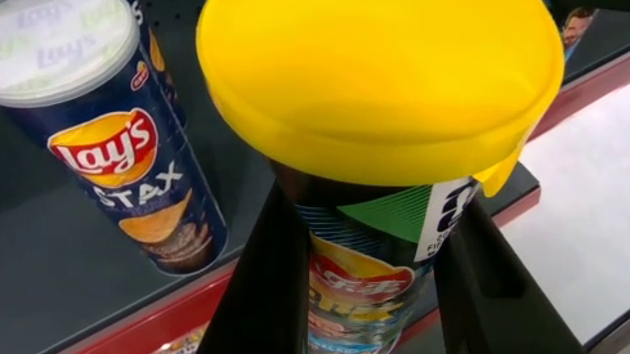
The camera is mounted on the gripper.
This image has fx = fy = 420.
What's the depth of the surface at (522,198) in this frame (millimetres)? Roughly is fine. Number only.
838
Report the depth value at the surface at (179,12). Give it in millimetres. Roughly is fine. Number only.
478
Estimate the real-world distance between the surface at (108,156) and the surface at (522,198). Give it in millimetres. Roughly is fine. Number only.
823
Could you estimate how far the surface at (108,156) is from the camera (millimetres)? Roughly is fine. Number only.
199
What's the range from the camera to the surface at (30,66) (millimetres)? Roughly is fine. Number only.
165
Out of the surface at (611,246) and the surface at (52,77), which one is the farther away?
surface at (611,246)
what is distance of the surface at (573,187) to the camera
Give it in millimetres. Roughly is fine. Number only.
1440
